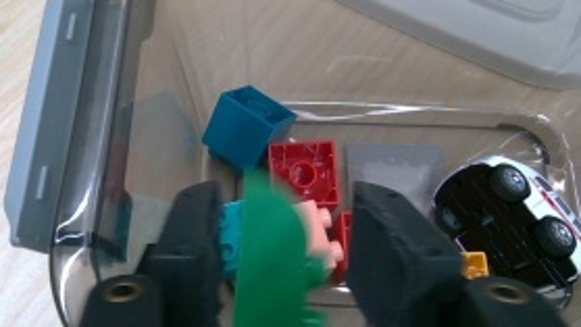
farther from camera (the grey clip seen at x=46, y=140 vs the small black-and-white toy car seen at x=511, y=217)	small black-and-white toy car
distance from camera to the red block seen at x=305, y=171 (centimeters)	21
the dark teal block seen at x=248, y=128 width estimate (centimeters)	3
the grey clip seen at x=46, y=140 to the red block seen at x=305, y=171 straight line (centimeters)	12
